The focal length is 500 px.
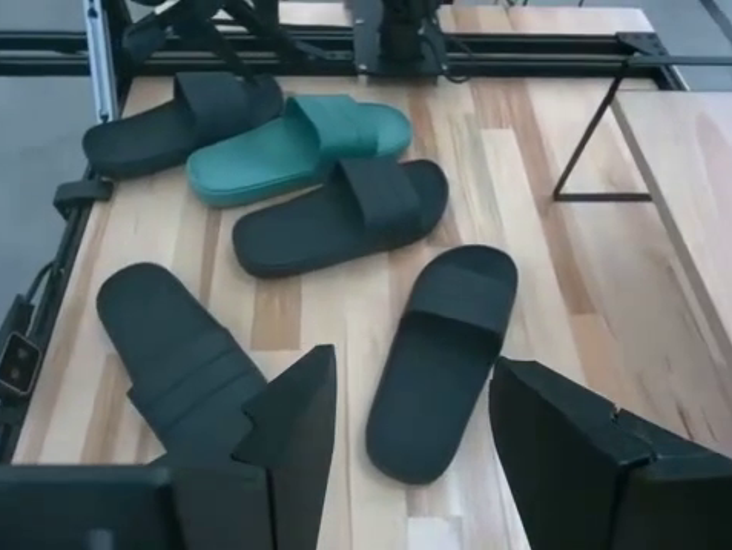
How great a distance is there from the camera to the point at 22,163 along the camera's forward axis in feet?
5.718

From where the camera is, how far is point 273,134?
575 mm

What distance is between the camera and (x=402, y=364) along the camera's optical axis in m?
0.428

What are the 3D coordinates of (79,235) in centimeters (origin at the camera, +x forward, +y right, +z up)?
(52.5, -30.5, 4.2)

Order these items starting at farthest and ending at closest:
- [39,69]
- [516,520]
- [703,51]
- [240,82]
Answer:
1. [703,51]
2. [39,69]
3. [240,82]
4. [516,520]

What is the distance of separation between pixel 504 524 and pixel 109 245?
46.0 centimetres

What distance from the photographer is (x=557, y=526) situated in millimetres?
75

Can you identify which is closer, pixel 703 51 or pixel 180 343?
pixel 180 343

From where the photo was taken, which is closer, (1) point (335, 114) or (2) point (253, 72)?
(1) point (335, 114)

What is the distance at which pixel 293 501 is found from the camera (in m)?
0.068

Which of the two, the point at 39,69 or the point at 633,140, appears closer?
the point at 633,140

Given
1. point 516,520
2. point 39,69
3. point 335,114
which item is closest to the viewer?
point 516,520

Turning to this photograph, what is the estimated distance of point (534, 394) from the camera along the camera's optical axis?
81 millimetres

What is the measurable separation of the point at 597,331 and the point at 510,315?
0.356 ft

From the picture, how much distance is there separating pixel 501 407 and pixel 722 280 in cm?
33.6

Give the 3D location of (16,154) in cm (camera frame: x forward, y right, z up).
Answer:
(176.9, -125.7, 43.3)

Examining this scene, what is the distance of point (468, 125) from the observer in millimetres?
641

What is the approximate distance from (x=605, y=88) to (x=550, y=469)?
0.750 m

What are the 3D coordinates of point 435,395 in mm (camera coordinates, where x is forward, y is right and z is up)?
(414, 57, -100)

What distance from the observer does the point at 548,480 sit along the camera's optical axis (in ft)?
0.255

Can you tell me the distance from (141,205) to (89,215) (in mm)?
55

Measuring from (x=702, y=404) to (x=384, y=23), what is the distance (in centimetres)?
56.1

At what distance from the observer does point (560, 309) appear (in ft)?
1.632
